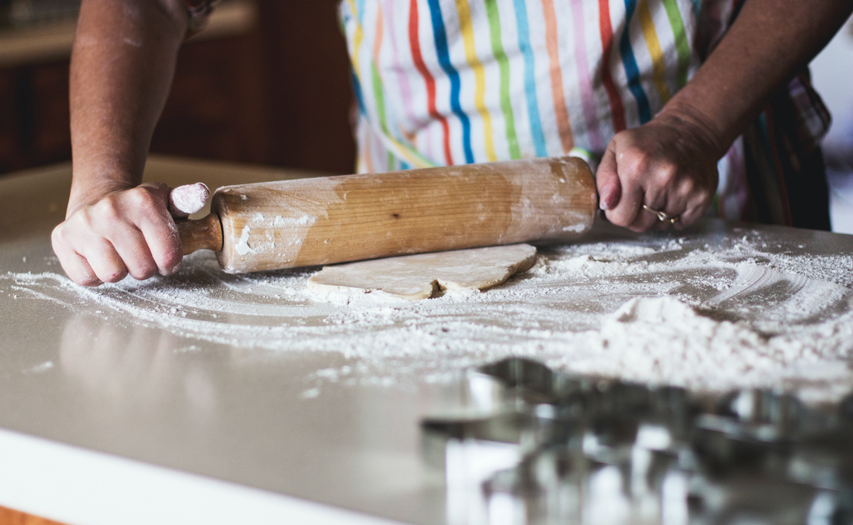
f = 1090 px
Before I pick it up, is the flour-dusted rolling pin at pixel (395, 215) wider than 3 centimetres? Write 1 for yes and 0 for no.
1

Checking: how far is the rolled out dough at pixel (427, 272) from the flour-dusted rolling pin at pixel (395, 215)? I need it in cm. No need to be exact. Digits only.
5

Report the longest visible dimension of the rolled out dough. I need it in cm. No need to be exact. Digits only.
16

